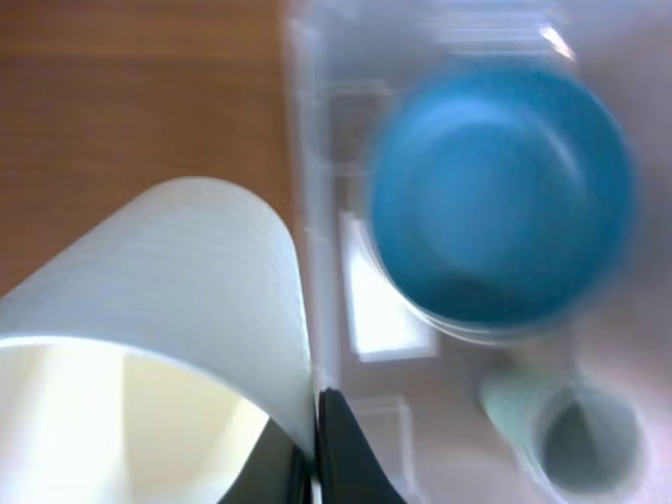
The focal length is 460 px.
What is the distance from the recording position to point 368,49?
14.88 inches

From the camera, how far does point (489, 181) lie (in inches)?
15.52

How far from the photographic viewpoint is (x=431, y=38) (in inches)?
14.53

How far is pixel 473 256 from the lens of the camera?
0.391m

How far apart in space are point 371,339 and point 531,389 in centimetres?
13.4

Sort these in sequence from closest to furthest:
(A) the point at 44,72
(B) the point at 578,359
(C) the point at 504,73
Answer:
(C) the point at 504,73
(A) the point at 44,72
(B) the point at 578,359

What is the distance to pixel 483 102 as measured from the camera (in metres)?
0.373

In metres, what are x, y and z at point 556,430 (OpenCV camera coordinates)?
(0.158, 0.128, 0.331)

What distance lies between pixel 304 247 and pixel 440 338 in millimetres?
146

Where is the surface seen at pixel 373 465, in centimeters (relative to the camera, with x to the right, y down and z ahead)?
(0.5, 3.0, 6.3)

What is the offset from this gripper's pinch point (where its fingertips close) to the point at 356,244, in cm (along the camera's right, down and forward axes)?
(2.3, -4.1, 30.9)

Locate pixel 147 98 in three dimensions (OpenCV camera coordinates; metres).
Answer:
(-0.164, -0.134, 0.389)

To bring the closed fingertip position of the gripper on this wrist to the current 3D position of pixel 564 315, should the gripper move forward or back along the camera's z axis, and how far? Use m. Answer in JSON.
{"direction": "forward", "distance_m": 0.253}

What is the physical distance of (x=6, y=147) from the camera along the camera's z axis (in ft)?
1.226

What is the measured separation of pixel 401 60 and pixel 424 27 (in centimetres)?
3.8

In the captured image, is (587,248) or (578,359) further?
(578,359)

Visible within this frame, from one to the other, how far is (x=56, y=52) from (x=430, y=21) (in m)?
0.316

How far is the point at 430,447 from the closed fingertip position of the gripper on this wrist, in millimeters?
353

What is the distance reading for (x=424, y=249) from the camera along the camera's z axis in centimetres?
38.6

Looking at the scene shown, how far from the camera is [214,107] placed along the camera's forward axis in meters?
0.395

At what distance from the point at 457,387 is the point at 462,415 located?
1.01 inches

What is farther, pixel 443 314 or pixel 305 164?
pixel 305 164

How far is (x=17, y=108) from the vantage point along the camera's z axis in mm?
376

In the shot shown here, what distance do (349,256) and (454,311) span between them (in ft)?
0.330

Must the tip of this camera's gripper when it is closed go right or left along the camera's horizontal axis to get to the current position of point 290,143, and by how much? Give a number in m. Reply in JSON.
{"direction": "left", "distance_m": 0.035}

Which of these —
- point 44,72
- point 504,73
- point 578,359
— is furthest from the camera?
point 578,359

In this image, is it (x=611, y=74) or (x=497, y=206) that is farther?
(x=611, y=74)
